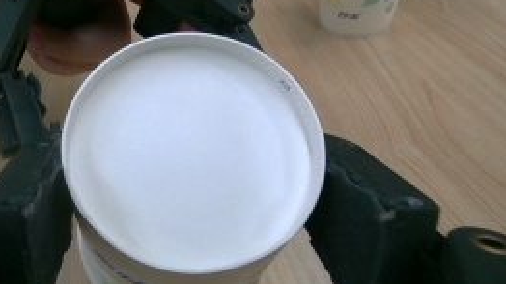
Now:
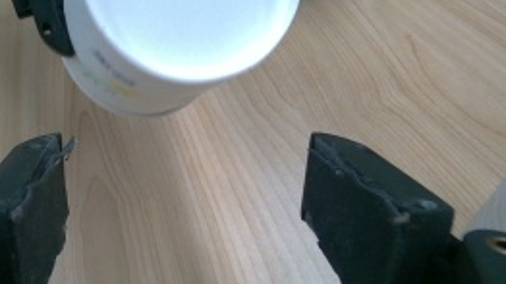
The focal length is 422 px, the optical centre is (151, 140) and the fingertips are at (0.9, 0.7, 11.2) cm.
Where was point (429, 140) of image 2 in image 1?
[442, 196]
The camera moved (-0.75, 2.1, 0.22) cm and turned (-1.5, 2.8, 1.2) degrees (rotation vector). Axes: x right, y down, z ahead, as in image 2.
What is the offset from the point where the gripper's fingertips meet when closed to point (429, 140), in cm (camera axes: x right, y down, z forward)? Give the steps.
In image 1: (442, 196)
Lens distortion: small
Corrected for the turn = (442, 196) rotated by (1.5, -2.8, -1.2) degrees = (413, 178)
Parallax in y = 178 - 140 = 38 px
Pixels from centre = 178 - 140 = 38 px
Depth = (focal length * move down - pixels from centre * move ahead) / parallax = (422 * 2.1 - 38 * 0.22) / 38 = (886.2 - 8.36) / 38 = 877.84 / 38 = 23.1 cm
Right of the camera ≈ 15.4 cm
Down from the camera ≈ 0.0 cm
From the fingertips = (right, down, depth) - fingertips = (15.4, 0.0, 23.1) - (0.9, 0.7, 11.2) = (14.5, -0.7, 11.9) cm
Would the fingertips close on that exact spot? no
